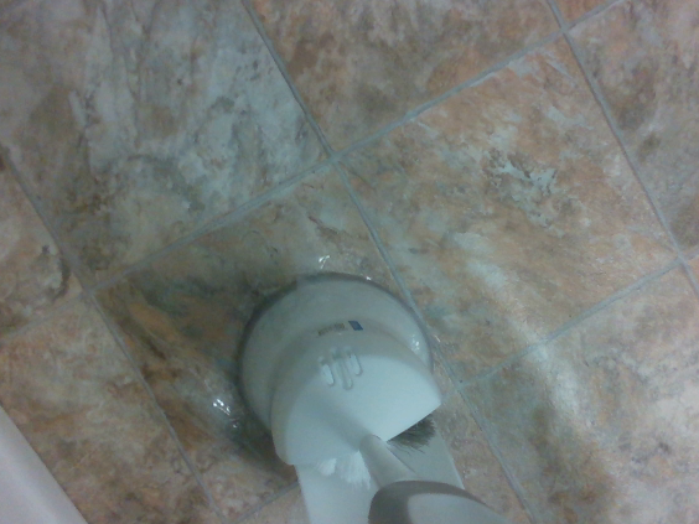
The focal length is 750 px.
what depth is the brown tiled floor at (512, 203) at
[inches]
about 21.8 inches

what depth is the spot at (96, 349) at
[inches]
about 21.1 inches

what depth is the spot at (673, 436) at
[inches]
about 22.9 inches

